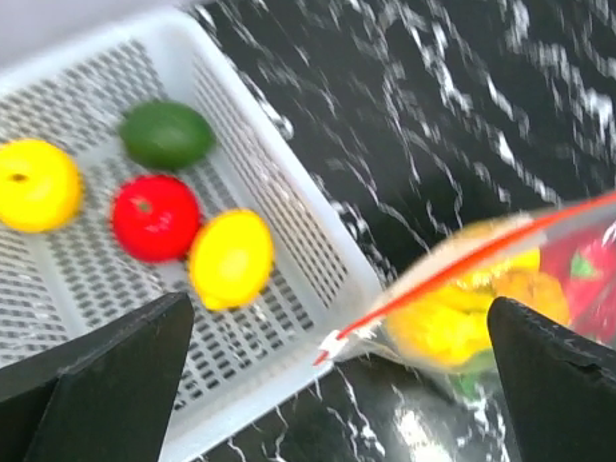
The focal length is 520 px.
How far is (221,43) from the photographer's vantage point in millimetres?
600

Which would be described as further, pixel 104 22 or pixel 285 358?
pixel 104 22

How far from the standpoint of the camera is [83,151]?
1.733ft

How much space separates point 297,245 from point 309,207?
0.059 meters

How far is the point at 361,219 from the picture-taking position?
0.507 meters

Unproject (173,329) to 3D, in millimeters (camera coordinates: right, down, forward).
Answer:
(-35, 26, 138)

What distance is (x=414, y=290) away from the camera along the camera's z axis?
27.5cm

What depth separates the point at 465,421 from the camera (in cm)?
43.0

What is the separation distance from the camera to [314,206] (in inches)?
15.66

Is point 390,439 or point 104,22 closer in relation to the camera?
point 390,439

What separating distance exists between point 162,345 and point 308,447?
33.6 centimetres

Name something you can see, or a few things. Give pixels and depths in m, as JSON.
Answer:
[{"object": "white slider", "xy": [326, 350], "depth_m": 0.283}]

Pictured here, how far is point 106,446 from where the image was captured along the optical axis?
102mm

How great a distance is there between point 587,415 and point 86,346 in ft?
0.310

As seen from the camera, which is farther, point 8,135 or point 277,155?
point 8,135

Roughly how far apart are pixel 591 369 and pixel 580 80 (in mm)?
573

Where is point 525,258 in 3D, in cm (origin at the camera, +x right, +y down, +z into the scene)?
(13.5, 1.7, 31.2)

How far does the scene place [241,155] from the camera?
0.487 m
